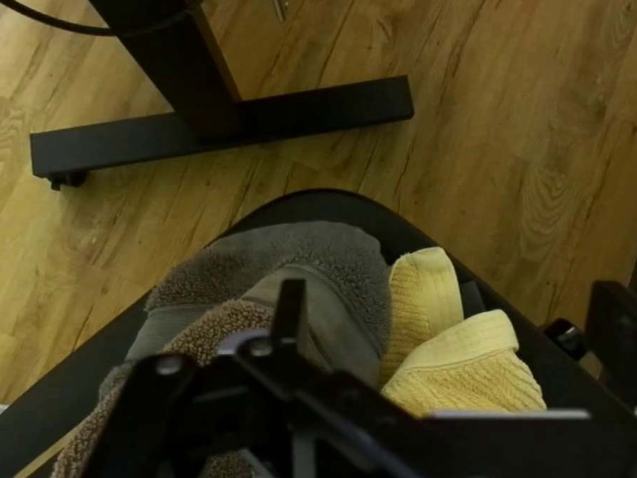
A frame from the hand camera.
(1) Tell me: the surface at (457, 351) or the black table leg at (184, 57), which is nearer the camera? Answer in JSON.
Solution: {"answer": "surface at (457, 351)"}
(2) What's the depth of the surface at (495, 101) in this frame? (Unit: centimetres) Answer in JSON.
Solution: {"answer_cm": 95.7}
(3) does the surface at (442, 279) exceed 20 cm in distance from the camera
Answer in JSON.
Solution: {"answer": true}
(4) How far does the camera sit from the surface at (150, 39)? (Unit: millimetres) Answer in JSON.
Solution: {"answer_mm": 549}
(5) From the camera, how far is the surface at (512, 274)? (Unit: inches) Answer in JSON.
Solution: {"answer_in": 36.1}
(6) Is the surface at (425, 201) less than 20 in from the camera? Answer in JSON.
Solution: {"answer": false}
